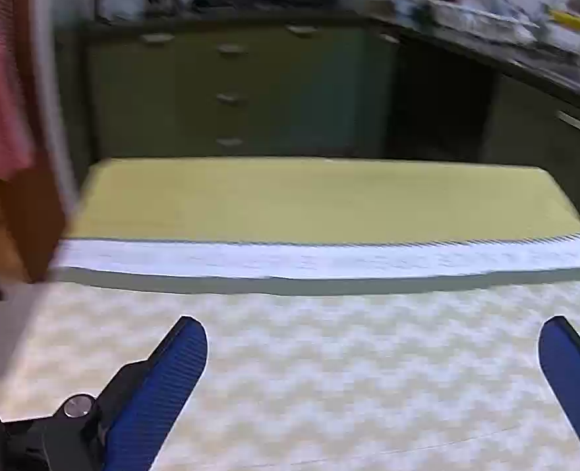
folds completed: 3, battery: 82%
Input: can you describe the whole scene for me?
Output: a flat surface with a pale zigzag-like pattern fills the front, with a white band, a dark green stripe and a yellow-green section toward the far side. behind it are dark green cabinets with handles and a dark countertop with some clutter on it. parts of a gripper with blue pads show at the left and right edges.
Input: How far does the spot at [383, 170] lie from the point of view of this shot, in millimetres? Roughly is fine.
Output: 505mm.
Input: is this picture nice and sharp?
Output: not really, most of the scene looks soft and blurry, especially the background.
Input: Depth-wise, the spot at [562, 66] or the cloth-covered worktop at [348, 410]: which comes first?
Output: The cloth-covered worktop at [348, 410].
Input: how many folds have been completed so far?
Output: 3 folds have been completed.
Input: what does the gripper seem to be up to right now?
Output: it's hard to tell, since the gripper is just open over a patterned surface with nothing between its fingers.
